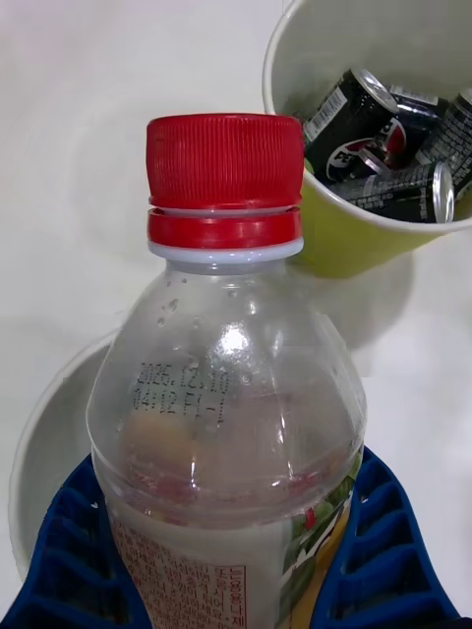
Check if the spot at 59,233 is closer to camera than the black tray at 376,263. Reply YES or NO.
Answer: no black tray in view
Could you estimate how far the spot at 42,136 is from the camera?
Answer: 49.5 cm
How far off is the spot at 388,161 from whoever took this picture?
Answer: 36.4 cm
